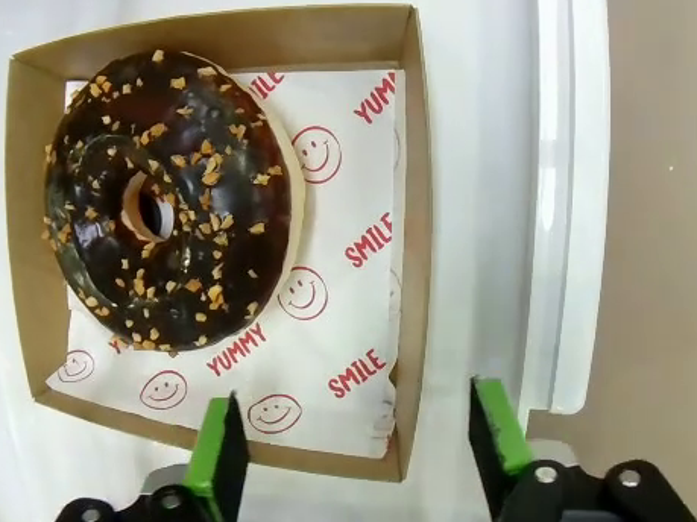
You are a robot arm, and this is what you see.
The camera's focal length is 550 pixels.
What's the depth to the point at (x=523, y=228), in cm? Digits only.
14.8
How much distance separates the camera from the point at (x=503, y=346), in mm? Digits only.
159
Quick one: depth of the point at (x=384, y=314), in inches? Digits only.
6.8
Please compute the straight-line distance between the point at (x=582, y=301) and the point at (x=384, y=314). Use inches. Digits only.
2.5
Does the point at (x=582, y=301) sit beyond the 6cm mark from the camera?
yes
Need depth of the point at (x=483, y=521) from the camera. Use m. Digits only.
0.171
